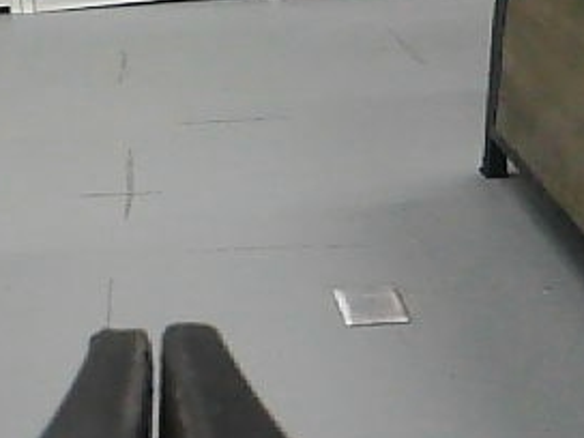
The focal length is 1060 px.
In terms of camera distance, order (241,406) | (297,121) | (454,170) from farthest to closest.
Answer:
(297,121)
(454,170)
(241,406)

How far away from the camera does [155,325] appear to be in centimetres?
189.5

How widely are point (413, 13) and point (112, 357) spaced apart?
11.622 feet

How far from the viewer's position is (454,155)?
2540mm

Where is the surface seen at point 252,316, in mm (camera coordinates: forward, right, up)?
(1918, -73, -174)

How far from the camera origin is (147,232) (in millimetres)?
2206

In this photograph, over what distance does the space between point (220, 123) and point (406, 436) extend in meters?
1.287

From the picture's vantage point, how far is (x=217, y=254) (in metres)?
2.123

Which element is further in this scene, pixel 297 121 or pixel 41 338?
pixel 297 121

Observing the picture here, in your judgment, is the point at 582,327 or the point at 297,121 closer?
the point at 582,327

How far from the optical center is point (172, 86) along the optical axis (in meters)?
2.985

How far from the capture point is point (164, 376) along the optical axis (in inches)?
4.11

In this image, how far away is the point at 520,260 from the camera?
209.5 centimetres

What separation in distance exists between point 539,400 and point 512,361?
0.339 ft

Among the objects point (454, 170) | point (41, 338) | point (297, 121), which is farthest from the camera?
point (297, 121)

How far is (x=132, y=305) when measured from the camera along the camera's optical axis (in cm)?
195.2

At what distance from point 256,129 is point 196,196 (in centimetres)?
39.6

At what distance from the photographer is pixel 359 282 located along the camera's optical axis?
2.023 metres

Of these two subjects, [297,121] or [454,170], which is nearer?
[454,170]

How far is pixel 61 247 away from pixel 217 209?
0.354 m

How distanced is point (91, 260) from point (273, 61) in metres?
1.262

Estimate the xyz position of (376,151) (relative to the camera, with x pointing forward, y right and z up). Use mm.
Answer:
(2558, 197, 161)

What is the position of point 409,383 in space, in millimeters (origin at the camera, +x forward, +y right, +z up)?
(1752, 180, -259)
